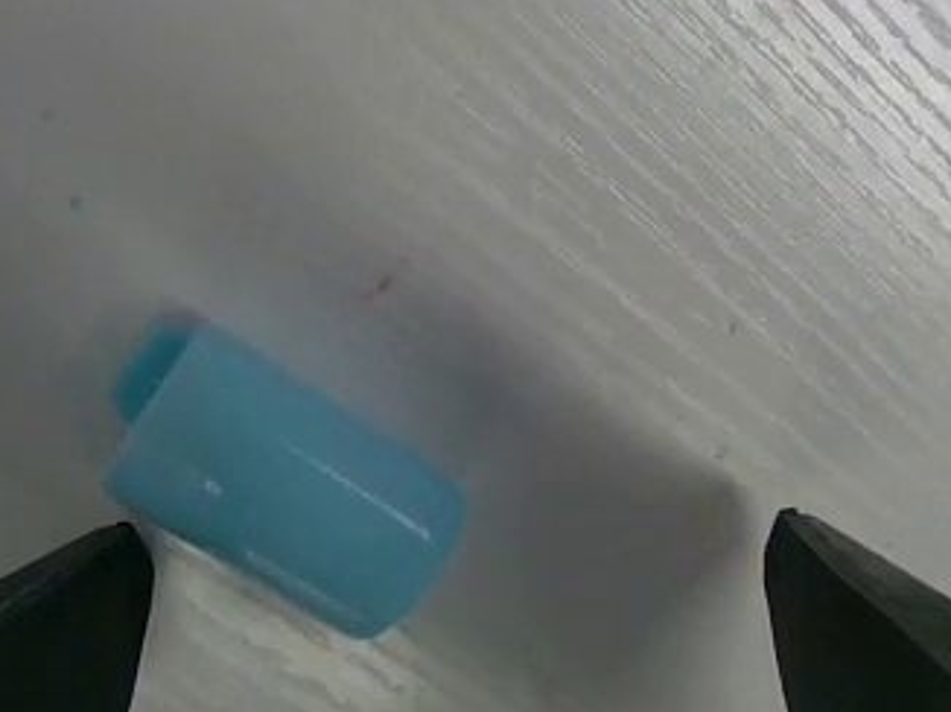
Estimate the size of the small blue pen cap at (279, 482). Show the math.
Actual size ≈ 4.6 cm
Edge pixels: (117, 382), (432, 576)
Size in pixels = √((432 - 117)² + (576 - 382)²) = 370 px
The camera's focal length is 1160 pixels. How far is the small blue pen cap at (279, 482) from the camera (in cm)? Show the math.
Distance = focal length × actual size / size in pixels = 1160 × 4.6 / 370 = 14.4 cm
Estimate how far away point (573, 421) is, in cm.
15.3
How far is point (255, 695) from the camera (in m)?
0.161
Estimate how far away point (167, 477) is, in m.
0.135
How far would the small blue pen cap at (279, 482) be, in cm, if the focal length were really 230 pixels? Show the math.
Distance = focal length × actual size / size in pixels = 230 × 4.6 / 370 = 2.9 cm
